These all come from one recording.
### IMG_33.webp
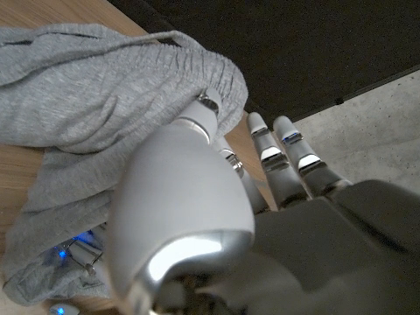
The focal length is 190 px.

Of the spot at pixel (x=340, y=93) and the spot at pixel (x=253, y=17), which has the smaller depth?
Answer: spot at pixel (x=253, y=17)
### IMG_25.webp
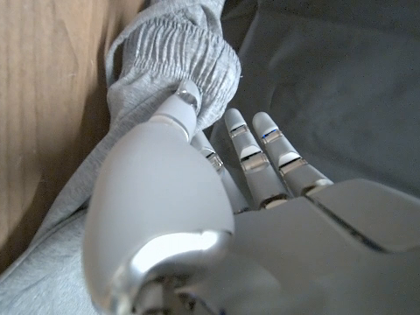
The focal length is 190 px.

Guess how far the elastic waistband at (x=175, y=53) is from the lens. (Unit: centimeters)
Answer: 12.9
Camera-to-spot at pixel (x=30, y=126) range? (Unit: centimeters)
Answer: 10.6
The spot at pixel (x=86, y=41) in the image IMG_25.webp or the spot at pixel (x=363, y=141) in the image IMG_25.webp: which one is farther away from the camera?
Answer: spot at pixel (x=363, y=141) in the image IMG_25.webp
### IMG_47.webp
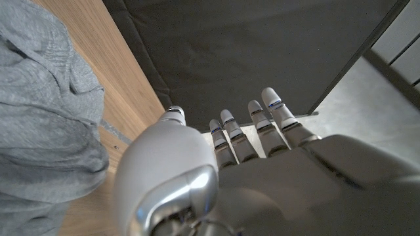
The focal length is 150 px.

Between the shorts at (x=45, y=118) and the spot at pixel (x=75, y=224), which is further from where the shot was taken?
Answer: spot at pixel (x=75, y=224)
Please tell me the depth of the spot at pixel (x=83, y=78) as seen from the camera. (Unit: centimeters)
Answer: 24.6
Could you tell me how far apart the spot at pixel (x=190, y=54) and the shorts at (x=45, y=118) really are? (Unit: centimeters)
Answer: 37.5
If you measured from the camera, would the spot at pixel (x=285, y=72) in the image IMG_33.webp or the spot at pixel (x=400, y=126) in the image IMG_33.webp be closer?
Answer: spot at pixel (x=285, y=72) in the image IMG_33.webp
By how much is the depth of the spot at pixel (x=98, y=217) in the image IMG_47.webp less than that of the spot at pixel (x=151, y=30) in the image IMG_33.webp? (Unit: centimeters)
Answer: 14.3
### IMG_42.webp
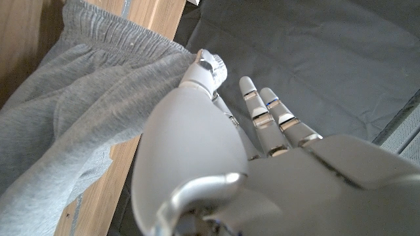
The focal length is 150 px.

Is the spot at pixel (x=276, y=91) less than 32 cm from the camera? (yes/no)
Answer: No.
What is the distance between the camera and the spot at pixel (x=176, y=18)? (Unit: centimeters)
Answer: 50.5
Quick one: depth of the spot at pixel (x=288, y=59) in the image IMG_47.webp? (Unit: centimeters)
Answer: 51.6
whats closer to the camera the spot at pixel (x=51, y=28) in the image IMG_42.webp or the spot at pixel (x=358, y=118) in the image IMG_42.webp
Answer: spot at pixel (x=51, y=28) in the image IMG_42.webp
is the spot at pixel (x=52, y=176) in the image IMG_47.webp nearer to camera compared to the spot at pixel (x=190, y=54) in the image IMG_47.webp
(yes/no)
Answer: Yes.
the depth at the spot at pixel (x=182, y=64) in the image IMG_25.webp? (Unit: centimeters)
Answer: 12.9
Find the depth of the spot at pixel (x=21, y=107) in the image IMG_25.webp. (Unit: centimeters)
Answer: 9.9
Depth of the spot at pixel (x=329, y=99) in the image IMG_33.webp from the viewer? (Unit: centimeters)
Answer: 74.2
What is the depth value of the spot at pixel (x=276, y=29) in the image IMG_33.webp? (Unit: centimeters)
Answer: 43.7
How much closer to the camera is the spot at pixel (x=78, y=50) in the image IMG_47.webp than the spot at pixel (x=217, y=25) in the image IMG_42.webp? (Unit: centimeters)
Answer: 23.9
